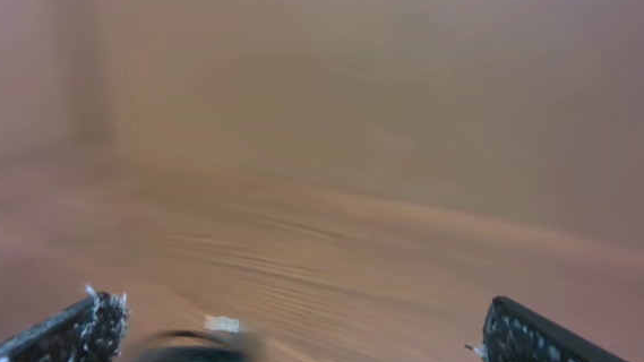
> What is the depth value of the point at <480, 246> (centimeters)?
53.0 cm
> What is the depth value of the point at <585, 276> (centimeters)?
46.7 cm
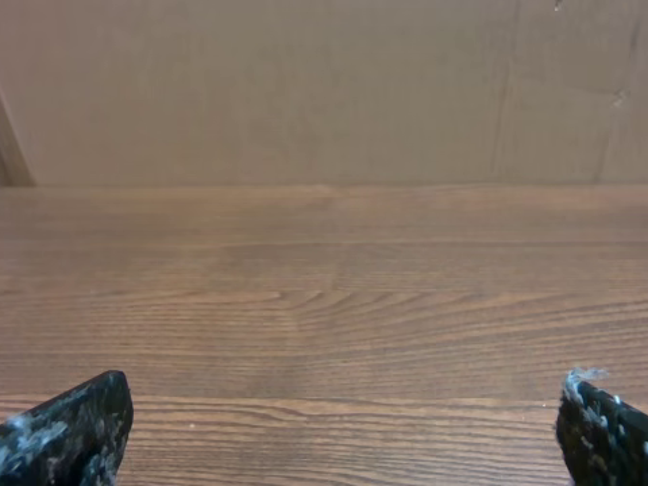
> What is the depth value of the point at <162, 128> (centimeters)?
61.0 cm
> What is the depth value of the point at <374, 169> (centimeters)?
61.0 cm
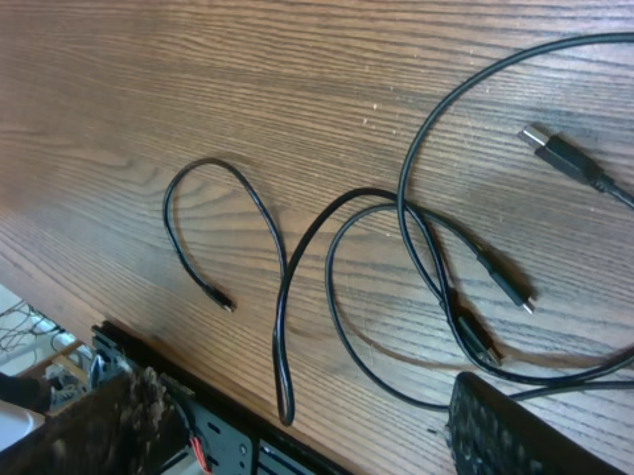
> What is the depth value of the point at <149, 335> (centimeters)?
45.9 cm
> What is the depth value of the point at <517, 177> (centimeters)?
22.9 cm
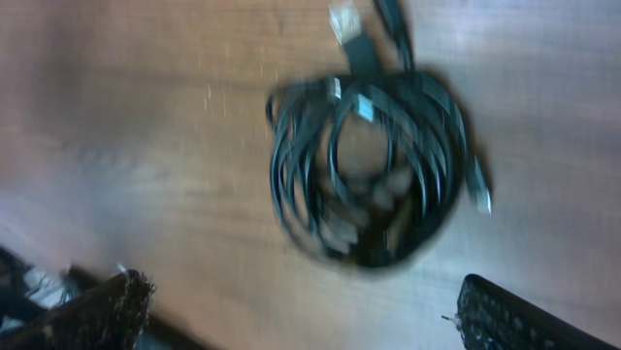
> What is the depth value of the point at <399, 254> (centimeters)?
20.1 cm
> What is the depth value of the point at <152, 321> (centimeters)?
39.1 cm
